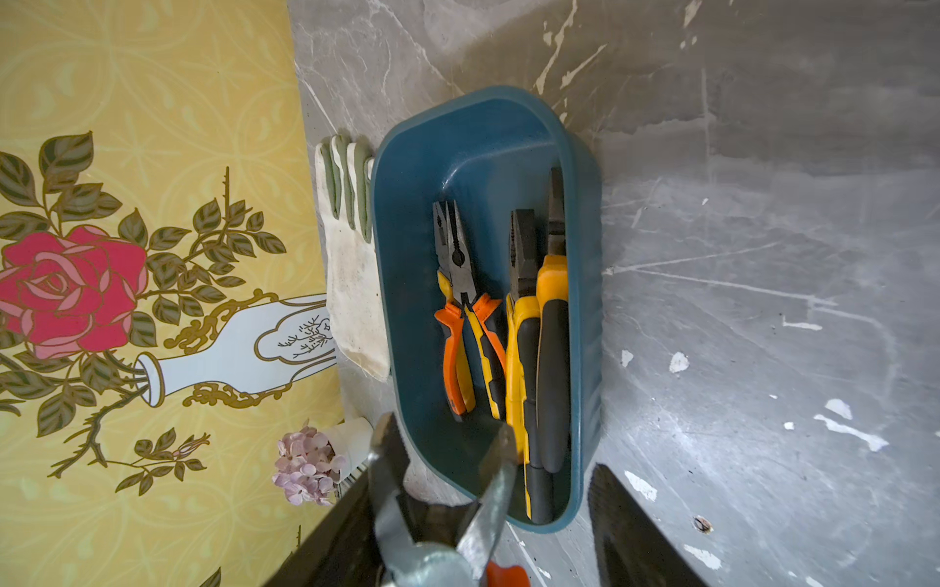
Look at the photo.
Input: Is the pliers at (455, 267) on the left or right of the gripper as seen in the photo?
Output: Left.
Input: Along the tool's pointing axis, how far past the tip is the pliers at (455, 267)? A rough figure will do.
Output: About 7 inches.
